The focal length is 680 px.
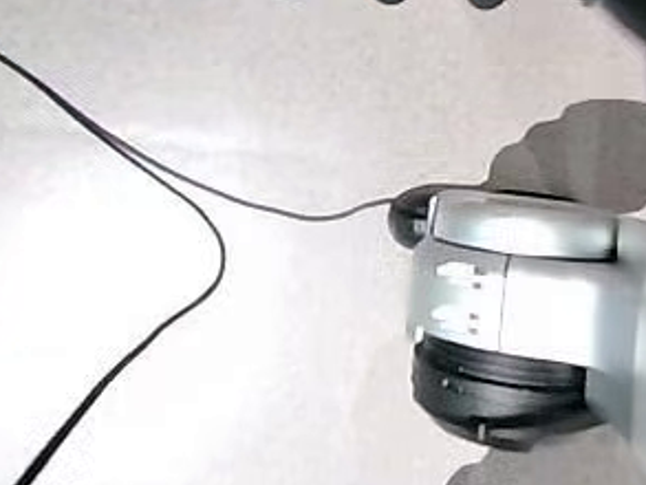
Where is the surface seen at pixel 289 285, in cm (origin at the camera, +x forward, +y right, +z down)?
(63.6, -2.8, 3.8)

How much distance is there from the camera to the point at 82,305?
25.41 inches

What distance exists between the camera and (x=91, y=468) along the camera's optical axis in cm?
63.8

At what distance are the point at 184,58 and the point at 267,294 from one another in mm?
230

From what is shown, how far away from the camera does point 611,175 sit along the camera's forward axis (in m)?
0.621

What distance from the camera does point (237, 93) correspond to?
649mm

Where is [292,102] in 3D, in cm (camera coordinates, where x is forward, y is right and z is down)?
(64.5, -2.6, -13.2)

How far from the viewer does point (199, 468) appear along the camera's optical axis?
632mm

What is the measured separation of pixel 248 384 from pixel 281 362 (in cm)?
3.4

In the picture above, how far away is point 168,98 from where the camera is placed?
0.654m

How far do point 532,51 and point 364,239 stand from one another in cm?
24.4

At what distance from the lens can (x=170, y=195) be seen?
2.122 feet

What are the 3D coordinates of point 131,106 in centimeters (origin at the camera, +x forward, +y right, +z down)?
(65.5, -16.8, -12.4)

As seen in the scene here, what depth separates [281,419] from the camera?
631 millimetres

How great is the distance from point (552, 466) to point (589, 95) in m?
0.355

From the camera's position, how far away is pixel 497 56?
0.633 metres

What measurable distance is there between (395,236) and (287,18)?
0.754ft

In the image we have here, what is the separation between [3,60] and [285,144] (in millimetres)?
256
